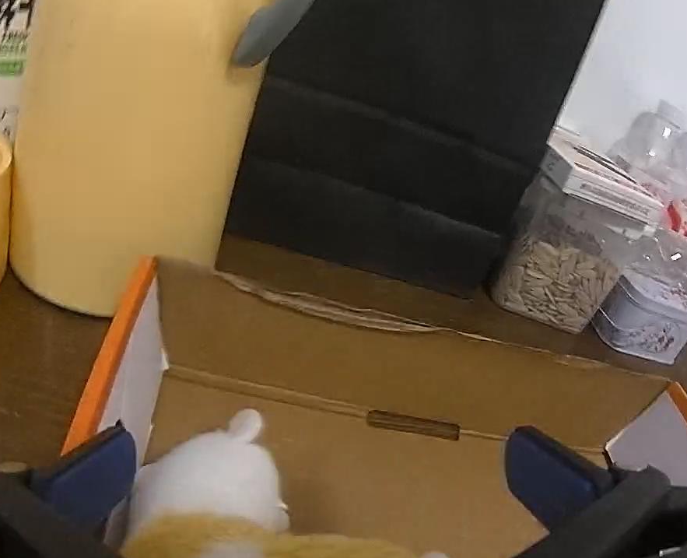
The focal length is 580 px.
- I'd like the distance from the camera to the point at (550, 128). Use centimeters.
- 42 centimeters
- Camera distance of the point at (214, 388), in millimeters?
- 299 millimeters
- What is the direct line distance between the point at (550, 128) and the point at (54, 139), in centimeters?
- 34 centimeters
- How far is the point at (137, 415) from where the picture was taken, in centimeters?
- 23 centimeters
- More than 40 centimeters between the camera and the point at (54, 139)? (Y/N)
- N
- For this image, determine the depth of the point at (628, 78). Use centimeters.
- 51 centimeters
